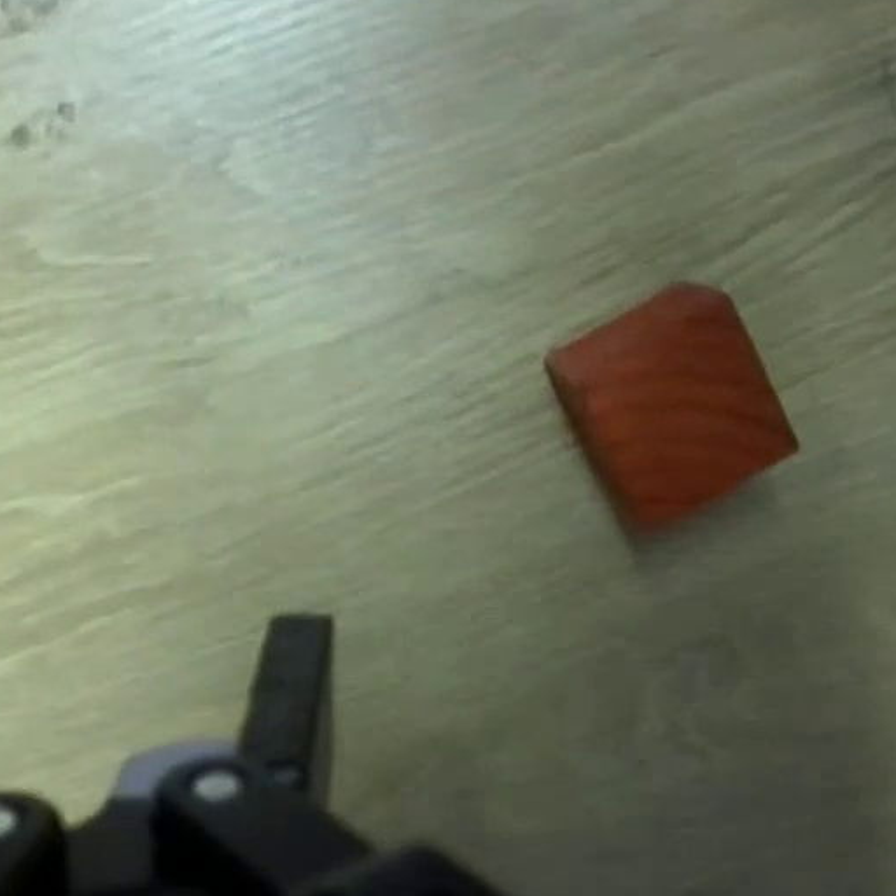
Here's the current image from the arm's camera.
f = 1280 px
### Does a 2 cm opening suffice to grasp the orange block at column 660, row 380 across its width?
no

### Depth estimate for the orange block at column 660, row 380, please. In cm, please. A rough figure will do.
28 cm

